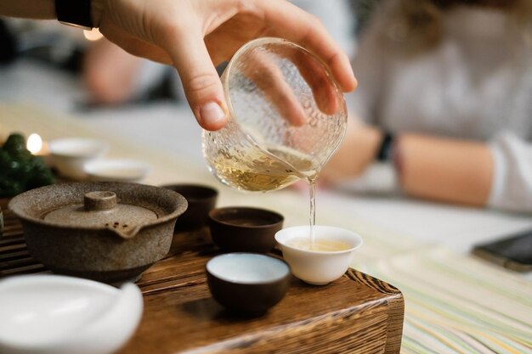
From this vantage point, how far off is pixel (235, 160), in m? Approx. 0.621 metres.
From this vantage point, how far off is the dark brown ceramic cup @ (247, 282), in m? Approx. 0.527 metres.
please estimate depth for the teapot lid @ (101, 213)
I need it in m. Approx. 0.564 metres.
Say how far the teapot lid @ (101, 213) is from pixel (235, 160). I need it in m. Approx. 0.107 metres.
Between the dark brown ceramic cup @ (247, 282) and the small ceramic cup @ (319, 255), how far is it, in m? Approx. 0.067 metres.
